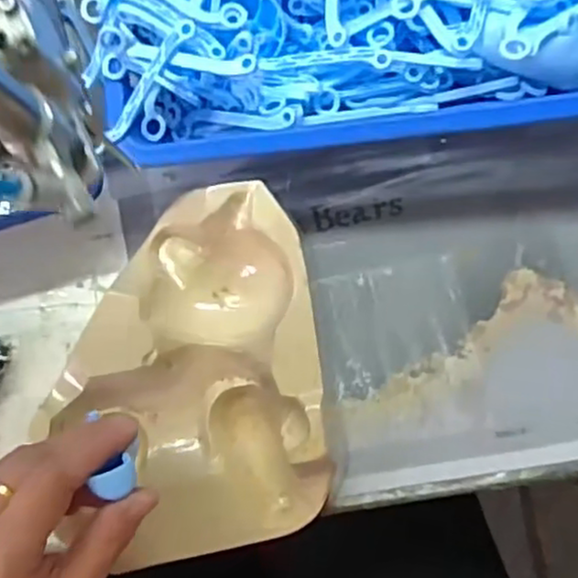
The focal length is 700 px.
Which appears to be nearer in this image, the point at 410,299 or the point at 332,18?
the point at 332,18

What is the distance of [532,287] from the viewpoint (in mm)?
394

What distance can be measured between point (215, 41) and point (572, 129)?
0.649 feet

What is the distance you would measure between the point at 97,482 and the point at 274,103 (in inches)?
8.00

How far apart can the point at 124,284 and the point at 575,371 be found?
245mm

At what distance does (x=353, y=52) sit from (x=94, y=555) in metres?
0.265

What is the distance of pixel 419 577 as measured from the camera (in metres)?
0.549

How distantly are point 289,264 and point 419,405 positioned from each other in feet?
0.361

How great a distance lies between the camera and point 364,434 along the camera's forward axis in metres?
0.393

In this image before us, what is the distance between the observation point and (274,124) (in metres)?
0.362

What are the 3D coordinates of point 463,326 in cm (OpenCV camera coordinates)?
(9.4, 2.2, 39.6)

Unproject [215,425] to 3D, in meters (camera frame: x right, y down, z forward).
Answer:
(-0.040, 0.074, 0.373)

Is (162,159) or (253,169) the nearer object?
(162,159)

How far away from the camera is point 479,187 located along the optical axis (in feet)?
1.335

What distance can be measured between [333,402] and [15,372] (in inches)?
7.66

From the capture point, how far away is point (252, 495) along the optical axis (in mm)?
367

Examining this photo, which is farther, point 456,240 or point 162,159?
point 456,240

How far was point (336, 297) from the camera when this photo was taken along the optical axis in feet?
1.316

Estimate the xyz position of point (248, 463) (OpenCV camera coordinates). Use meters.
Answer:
(-0.022, 0.095, 0.373)

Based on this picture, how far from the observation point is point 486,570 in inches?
21.23

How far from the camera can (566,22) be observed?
336 mm
